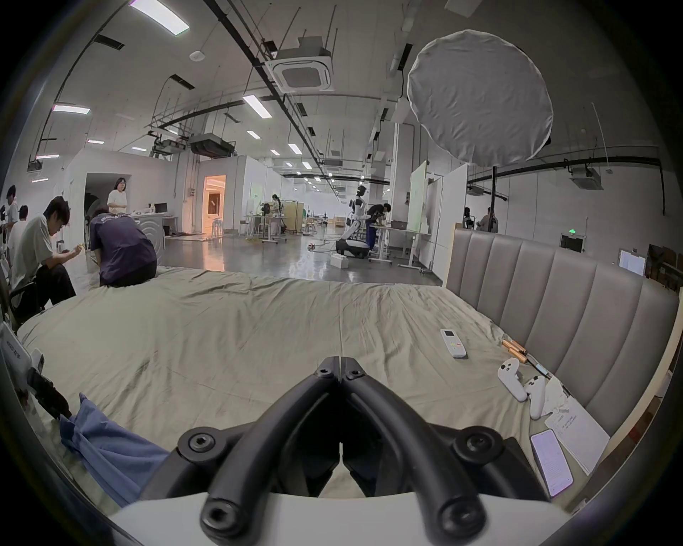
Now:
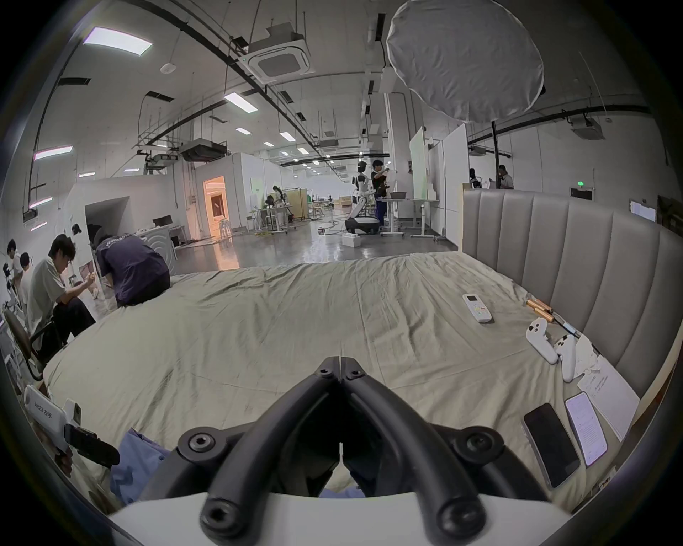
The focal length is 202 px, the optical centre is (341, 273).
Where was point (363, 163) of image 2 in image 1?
[362, 187]
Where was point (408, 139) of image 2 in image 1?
[410, 171]
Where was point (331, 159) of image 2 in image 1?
[333, 178]
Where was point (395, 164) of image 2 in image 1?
[393, 193]
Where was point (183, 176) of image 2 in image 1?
[186, 166]
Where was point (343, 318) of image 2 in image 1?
[322, 337]
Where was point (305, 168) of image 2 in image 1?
[305, 182]
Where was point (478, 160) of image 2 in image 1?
[475, 199]
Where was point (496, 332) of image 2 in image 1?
[469, 368]
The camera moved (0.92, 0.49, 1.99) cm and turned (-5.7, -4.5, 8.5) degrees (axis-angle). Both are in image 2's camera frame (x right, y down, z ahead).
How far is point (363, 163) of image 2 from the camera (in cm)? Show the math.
In image 1: (362, 187)
Lens distortion: too large to triangulate
Depth by eye: about 379.0 cm
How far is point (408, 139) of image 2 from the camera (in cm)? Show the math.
In image 1: (410, 171)
Lens distortion: too large to triangulate
Depth by eye: about 477.3 cm
